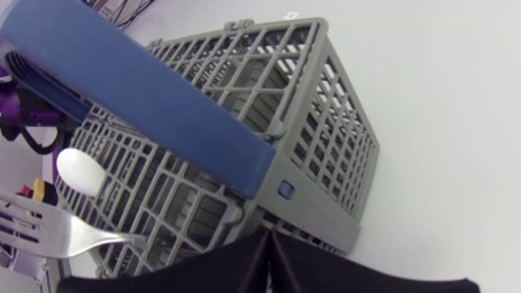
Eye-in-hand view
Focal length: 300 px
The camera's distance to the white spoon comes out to 5.9 inches.
